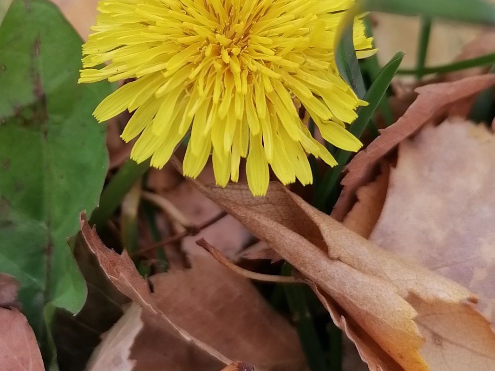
**Estimate depth: the leaf with dark spots at (16, 164). (Unit: inches)**
6.1

**What is the depth value of the yellow dandelion flower? (Unit: inches)**
5.4

**Estimate the distance from the camera to the thin stick at (247, 271). (Unit: inches)**
5.8

